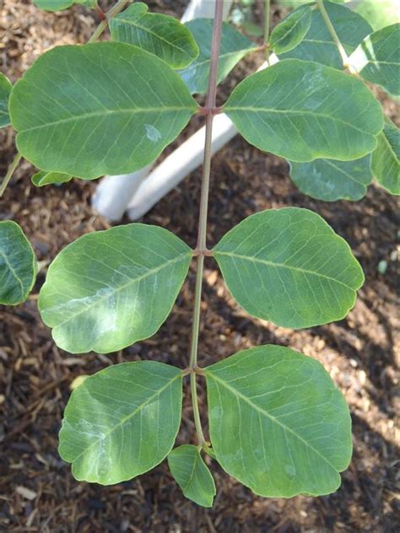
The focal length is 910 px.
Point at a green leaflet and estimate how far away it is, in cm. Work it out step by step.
Position in the image: (97, 110)
Endpoints: (11, 118), (193, 99)
Span in pixels = √((193 − 11)² + (118 − 99)²) = 183 px
True span ≈ 6.3 cm
Distance from the camera = focal length × true span / span in pixels = 910 × 6.3 / 183 = 31.3 cm
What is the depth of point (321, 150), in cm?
33.1
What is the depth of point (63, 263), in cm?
33.0
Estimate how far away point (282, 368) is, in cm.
34.9
